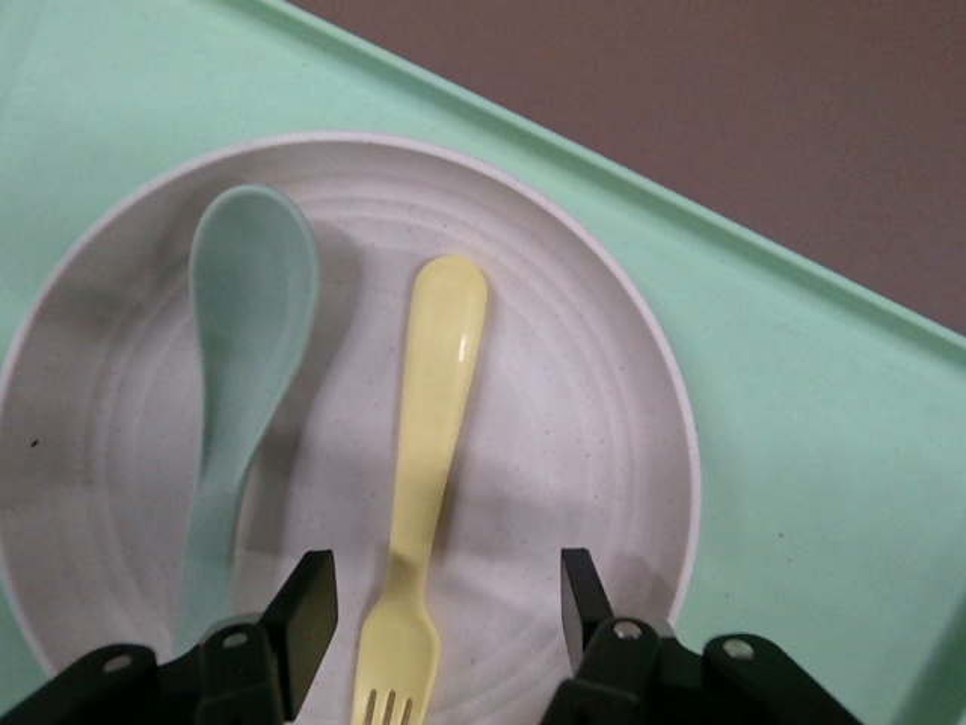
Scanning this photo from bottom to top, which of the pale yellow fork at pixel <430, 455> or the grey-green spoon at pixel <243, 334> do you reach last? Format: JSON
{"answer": "the grey-green spoon"}

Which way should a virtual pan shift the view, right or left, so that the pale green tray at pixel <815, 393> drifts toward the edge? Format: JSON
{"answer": "left"}

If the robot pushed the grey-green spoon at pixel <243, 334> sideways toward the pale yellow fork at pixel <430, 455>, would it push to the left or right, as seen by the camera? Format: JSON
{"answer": "right"}

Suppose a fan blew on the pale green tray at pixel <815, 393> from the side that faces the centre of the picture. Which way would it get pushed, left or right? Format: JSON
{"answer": "right"}

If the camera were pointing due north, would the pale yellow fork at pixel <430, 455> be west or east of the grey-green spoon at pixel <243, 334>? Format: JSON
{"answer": "east"}

